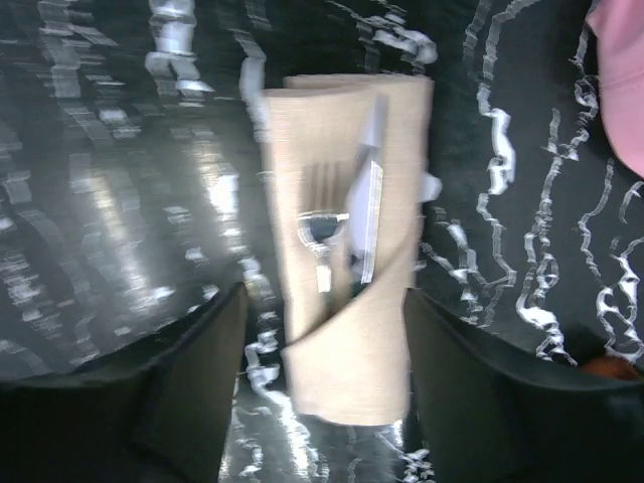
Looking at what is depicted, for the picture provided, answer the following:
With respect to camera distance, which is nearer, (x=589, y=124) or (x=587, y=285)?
(x=589, y=124)

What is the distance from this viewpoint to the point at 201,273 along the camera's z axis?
294mm

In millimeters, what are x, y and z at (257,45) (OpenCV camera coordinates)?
(-40, -115, 226)

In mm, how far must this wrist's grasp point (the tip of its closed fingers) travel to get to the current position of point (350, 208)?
104

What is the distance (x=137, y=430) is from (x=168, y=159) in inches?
8.74

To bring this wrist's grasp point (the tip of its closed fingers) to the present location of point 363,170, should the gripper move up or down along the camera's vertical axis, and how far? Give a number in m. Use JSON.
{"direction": "up", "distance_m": 0.064}

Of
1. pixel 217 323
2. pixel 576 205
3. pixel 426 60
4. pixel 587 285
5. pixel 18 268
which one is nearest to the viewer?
pixel 217 323

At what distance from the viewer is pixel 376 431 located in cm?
35.2

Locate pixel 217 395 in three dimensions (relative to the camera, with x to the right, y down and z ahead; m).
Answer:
(-0.032, 0.044, 0.116)

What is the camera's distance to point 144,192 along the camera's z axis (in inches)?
10.62

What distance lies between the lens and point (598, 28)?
200 mm

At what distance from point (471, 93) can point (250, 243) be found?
17.2cm

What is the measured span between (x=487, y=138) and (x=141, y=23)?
0.215m

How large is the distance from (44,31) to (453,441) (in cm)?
29.6

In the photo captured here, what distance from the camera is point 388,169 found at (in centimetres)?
23.5

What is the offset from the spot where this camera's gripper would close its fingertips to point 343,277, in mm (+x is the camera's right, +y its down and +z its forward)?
(13, 1, 107)

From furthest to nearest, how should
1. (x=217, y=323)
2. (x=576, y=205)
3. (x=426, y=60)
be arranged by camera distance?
(x=576, y=205), (x=426, y=60), (x=217, y=323)

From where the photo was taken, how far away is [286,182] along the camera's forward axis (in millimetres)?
240

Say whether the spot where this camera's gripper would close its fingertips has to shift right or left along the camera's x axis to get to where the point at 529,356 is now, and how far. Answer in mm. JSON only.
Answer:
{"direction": "right", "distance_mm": 45}

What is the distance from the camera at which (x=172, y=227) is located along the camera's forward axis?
28.0cm

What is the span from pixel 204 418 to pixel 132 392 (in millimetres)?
43

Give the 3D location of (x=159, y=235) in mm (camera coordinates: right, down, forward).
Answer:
(-120, -7, 283)

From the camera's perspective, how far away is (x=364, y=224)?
243 mm

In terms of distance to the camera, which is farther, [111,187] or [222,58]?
[111,187]

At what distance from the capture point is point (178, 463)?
3.40 inches

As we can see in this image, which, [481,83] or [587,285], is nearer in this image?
[481,83]

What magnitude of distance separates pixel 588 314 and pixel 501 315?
62 mm
